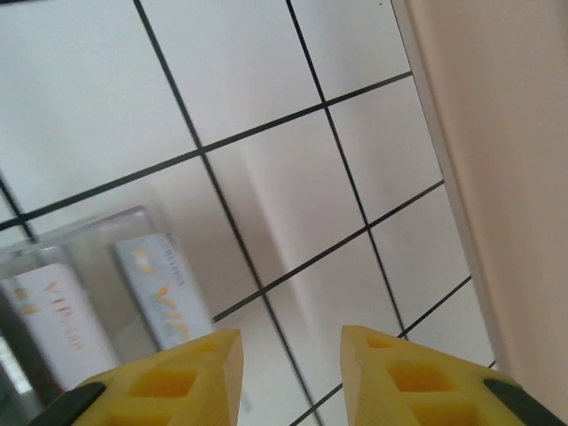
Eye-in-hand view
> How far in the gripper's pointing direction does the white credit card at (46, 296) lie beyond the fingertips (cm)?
About 4.1cm
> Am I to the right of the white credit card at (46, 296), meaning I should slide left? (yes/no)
Yes
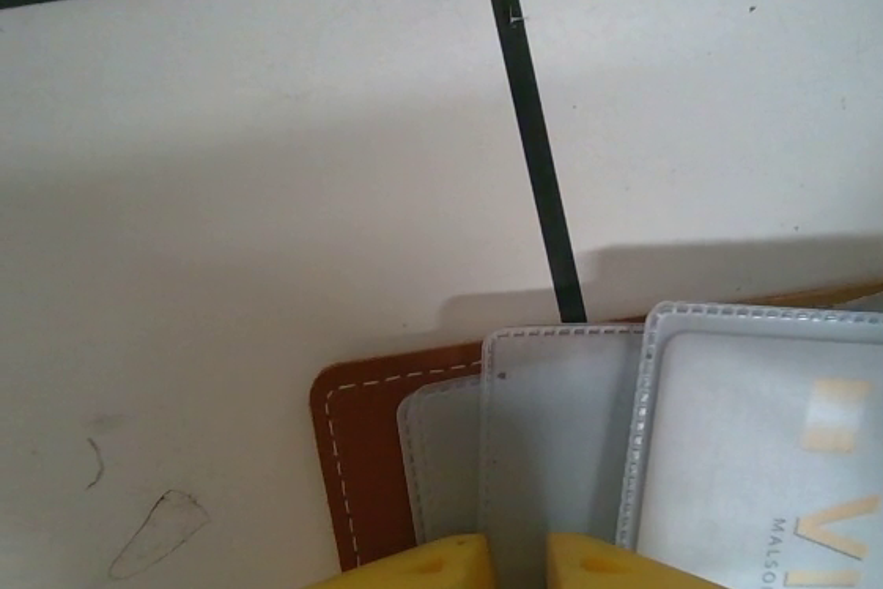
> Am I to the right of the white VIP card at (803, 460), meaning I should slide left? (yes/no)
No
